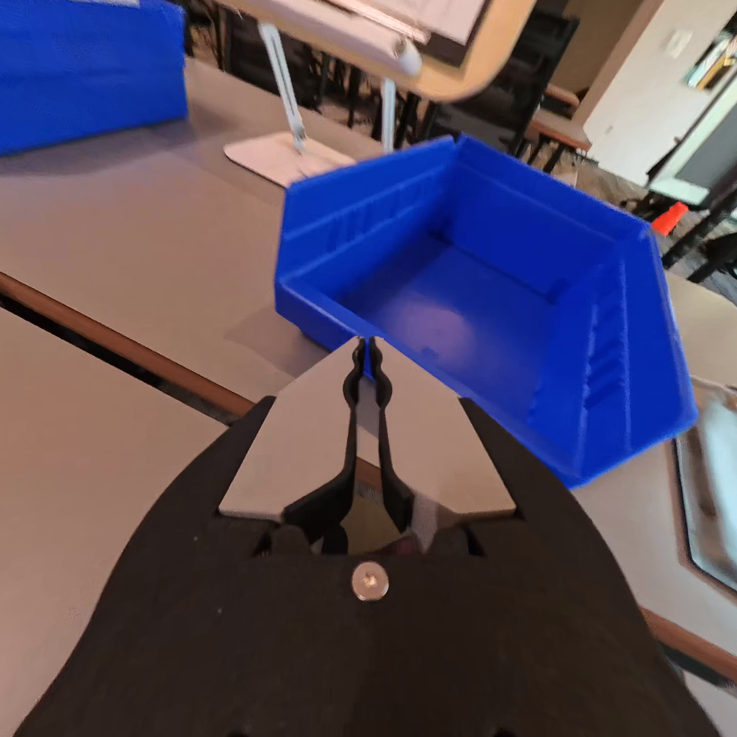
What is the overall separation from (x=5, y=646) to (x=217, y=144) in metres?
0.493

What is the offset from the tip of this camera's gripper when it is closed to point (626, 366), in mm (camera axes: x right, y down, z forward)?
(150, 13, 26)

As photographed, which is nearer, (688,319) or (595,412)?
(595,412)

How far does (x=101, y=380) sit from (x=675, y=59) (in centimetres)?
738.4

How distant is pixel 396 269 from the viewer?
12.50 inches

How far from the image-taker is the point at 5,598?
11.8cm

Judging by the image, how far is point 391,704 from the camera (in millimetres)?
38

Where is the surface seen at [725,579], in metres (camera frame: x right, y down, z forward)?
(0.224, 0.133, 0.194)

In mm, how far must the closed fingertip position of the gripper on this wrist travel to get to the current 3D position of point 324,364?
46

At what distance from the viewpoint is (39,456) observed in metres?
0.148

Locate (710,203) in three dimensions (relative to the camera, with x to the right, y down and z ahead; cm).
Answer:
(57.6, -27.8, 52.1)

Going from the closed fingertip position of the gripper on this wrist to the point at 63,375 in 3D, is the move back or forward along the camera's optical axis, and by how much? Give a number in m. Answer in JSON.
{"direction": "forward", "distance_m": 0.021}

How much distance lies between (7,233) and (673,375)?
425 mm

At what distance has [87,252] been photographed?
0.765 feet

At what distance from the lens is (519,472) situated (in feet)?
0.239

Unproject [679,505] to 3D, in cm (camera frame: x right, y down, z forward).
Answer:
(23.0, 10.1, 22.8)

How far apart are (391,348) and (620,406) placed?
5.23 inches

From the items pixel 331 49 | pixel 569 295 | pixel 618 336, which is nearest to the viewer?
pixel 618 336

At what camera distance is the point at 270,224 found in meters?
0.320

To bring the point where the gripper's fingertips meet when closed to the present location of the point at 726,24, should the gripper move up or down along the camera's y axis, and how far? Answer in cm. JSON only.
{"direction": "up", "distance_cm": 438.3}

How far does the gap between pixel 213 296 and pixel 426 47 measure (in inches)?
10.55

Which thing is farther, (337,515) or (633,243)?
(633,243)

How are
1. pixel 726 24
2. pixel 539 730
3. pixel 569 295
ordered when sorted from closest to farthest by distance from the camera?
pixel 539 730
pixel 569 295
pixel 726 24

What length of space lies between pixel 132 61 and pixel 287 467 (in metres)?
0.496

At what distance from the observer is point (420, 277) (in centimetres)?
31.8

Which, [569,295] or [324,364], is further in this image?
[569,295]

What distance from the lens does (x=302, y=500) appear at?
0.065 metres
